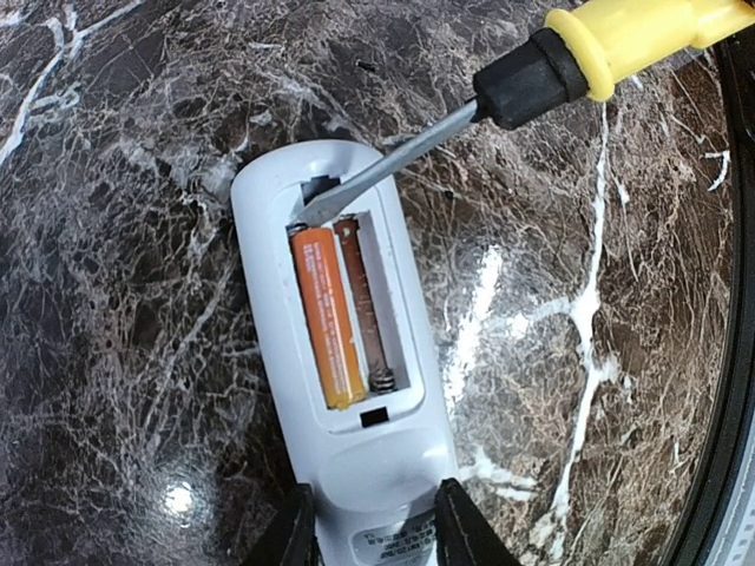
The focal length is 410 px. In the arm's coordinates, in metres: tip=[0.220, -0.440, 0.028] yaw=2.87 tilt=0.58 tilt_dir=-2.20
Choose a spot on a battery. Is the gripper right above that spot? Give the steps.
Battery: pixel (313, 244)
Spot straight below the gripper: (377, 499)
Offset right in the picture ~ -0.016 m
Offset up in the picture ~ 0.064 m
Picture right, in the arm's axes = (cos(yaw), sin(yaw)) = (cos(2.87), sin(2.87)) = (-0.963, 0.268)
Picture up, in the arm's axes = (-sin(yaw), cos(yaw)) = (-0.268, -0.963)
Move = offset right * picture right + offset up * picture up = -0.016 * (-0.963, 0.268) + 0.064 * (-0.268, -0.963) = (-0.002, -0.066) m
Target = tip + move = (0.220, -0.440) + (-0.002, -0.066) = (0.218, -0.506) m
Distance to move = sqrt((-0.002)**2 + (-0.066)**2) = 0.066 m
Lined up (within 0.02 m)? 0.066 >= 0.02, so no
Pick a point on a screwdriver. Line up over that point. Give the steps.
Screwdriver: pixel (588, 47)
Spot straight below the gripper: (377, 499)
Offset right in the picture ~ 0.022 m
Offset up in the picture ~ 0.087 m
Picture right, in the arm's axes = (cos(yaw), sin(yaw)) = (cos(2.87), sin(2.87)) = (-0.963, 0.268)
Picture up, in the arm's axes = (-sin(yaw), cos(yaw)) = (-0.268, -0.963)
Move = offset right * picture right + offset up * picture up = 0.022 * (-0.963, 0.268) + 0.087 * (-0.268, -0.963) = (-0.045, -0.078) m
Target = tip + move = (0.220, -0.440) + (-0.045, -0.078) = (0.175, -0.518) m
Distance to move = sqrt((-0.045)**2 + (-0.078)**2) = 0.090 m
Lined up to begin with (within 0.02 m)? 0.090 >= 0.02, so no
